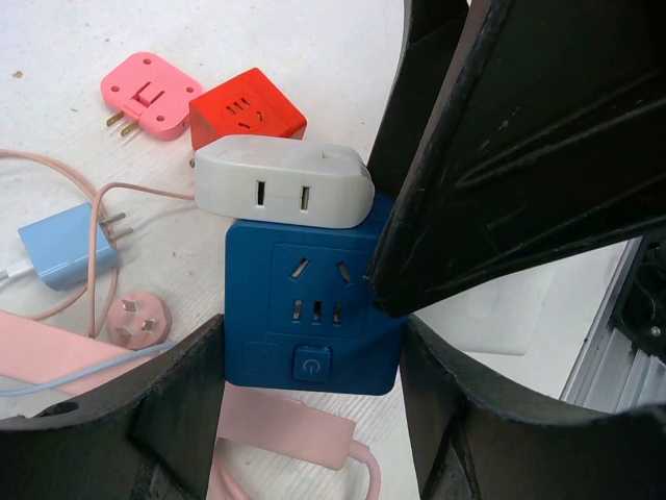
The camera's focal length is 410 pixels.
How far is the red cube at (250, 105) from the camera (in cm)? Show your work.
Actual size: about 6.9 cm
Endpoints: (189, 113), (289, 101)
Size in pixels = sqrt((289 - 189)^2 + (113 - 101)^2) = 101 px
Distance from the camera = focal length * actual size / size in pixels = 410 * 6.9 / 101 = 28.0 cm
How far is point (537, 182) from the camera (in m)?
0.09
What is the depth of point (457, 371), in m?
0.09
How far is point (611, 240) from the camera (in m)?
0.08
